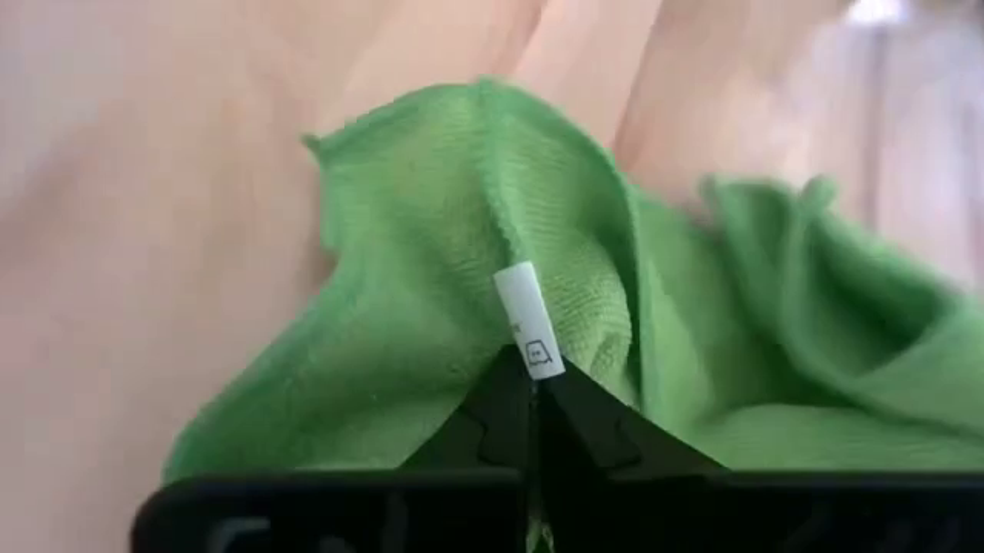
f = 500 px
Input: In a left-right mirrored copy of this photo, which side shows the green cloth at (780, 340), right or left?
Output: left
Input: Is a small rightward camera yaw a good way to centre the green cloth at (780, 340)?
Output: yes
